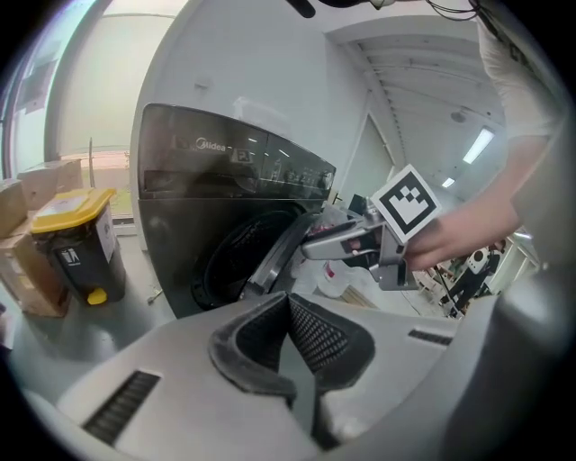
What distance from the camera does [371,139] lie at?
2350 millimetres

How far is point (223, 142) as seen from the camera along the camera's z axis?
0.624 feet

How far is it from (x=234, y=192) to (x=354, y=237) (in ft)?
0.732

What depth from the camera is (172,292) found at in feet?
0.798

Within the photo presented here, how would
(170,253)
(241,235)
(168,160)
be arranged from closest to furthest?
(168,160)
(170,253)
(241,235)

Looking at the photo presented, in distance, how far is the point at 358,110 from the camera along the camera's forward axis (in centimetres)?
149.0

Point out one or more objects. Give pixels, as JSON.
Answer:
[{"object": "yellow-lidded bin", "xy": [76, 243]}]

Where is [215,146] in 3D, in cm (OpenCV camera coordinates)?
(-11.4, -13.1, 18.5)

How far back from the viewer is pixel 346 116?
55.93 inches

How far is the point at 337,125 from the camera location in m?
1.413

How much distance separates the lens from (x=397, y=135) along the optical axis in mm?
2539

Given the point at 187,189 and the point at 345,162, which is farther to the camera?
the point at 345,162

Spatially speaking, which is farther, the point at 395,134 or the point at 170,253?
the point at 395,134

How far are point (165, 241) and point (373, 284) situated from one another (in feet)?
8.025

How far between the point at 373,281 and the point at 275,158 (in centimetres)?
240.3

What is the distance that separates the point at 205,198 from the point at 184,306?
302 mm

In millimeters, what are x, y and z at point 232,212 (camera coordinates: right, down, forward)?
(-112, -31, 271)

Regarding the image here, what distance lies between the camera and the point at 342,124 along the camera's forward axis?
144.9cm
